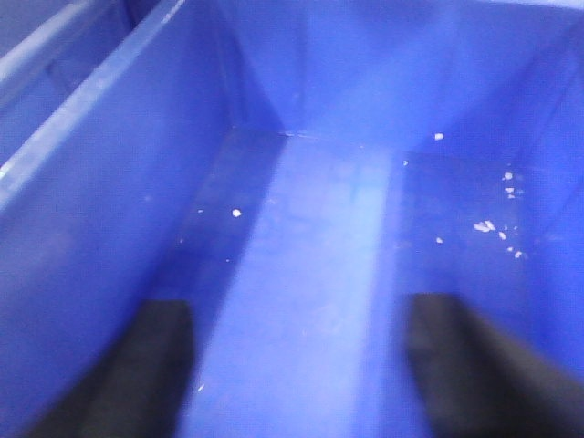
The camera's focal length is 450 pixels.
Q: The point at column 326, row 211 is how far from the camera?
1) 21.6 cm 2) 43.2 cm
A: 2
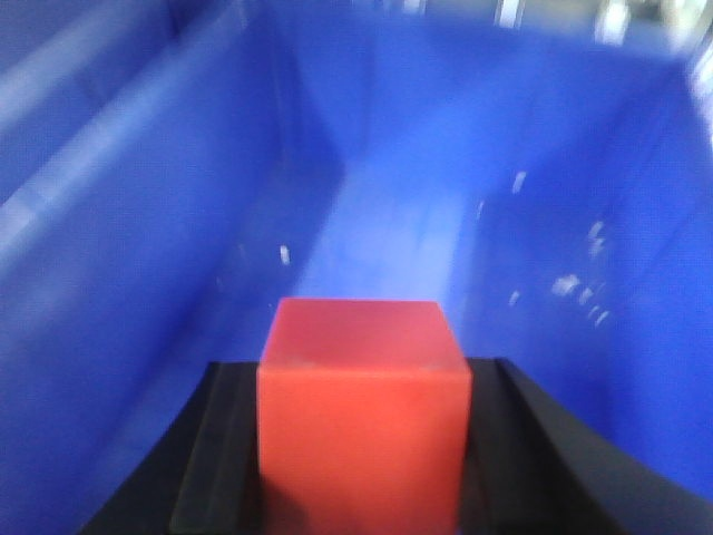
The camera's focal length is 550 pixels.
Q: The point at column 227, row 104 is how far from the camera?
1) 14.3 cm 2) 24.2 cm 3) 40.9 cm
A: 3
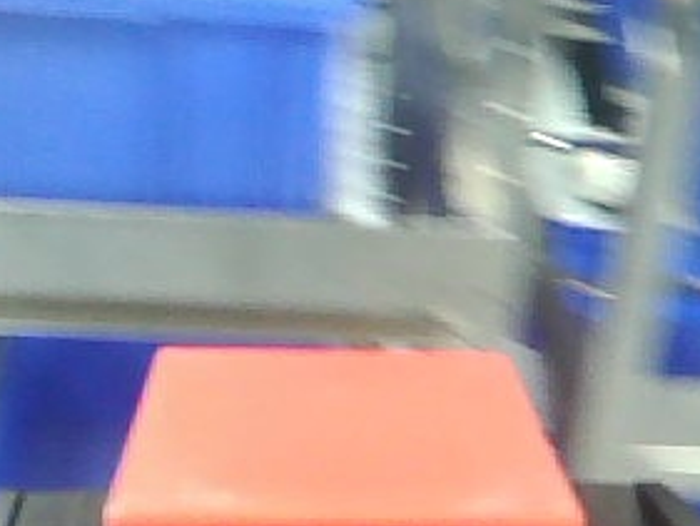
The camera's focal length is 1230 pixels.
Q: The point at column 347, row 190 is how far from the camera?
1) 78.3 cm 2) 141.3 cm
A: 1
